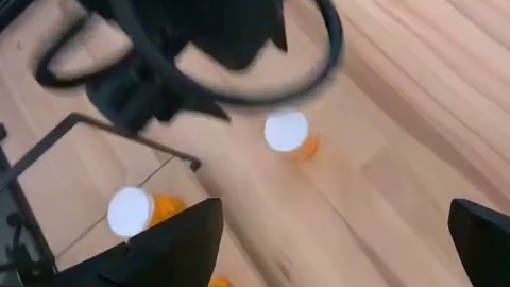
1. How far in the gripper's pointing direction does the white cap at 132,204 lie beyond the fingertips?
Still 182 millimetres.
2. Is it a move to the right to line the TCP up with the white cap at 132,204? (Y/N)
N.
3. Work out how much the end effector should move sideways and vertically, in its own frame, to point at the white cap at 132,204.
Move 172 millimetres to the left and 100 millimetres down.
